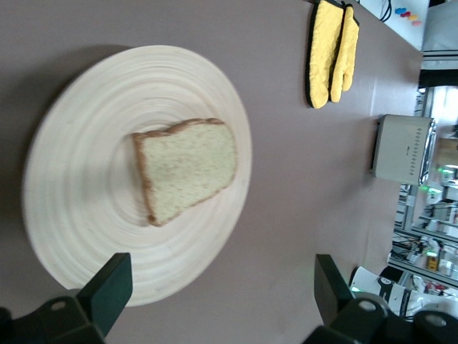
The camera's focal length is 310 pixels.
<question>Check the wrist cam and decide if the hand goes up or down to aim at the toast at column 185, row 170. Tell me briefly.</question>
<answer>The answer is up.</answer>
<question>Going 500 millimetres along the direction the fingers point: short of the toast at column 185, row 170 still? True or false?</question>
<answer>false</answer>
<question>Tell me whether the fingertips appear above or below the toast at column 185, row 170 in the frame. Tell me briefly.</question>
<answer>The fingertips appear below the toast at column 185, row 170 in the frame.</answer>
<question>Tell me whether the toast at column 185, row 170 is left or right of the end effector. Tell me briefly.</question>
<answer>Left, no doubt.</answer>
